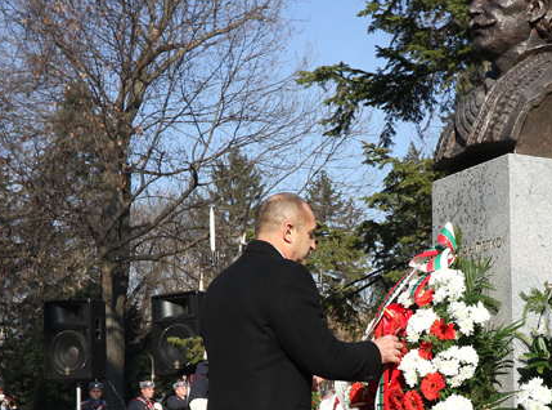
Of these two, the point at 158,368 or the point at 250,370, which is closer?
the point at 250,370

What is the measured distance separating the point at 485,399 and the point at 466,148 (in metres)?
1.32

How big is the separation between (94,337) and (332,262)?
368 cm

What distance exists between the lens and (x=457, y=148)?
4.80 metres

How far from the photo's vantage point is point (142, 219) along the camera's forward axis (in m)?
29.0

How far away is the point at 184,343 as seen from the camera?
12506 mm

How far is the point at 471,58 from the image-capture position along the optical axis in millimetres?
13133

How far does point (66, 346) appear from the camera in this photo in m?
10.5

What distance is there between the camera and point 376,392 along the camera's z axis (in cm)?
427

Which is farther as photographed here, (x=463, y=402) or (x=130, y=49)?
(x=130, y=49)

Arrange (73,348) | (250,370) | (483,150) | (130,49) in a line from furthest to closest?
(130,49) → (73,348) → (483,150) → (250,370)

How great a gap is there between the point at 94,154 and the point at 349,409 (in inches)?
726

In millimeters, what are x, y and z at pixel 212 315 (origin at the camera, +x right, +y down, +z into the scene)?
(-250, 444, 3754)

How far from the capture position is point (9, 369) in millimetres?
25790

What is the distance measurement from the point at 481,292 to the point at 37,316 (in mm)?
23580

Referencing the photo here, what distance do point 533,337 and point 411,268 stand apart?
0.85 m

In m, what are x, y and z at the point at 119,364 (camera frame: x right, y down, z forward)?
(-3.96, 4.06, 23.91)

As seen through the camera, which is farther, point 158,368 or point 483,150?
point 158,368

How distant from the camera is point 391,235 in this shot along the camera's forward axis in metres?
13.1

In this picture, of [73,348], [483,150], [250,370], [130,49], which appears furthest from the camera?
[130,49]

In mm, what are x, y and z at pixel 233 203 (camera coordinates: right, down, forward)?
(-1287, -24, 29672)

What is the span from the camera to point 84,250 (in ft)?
75.6

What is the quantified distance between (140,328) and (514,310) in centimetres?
2964
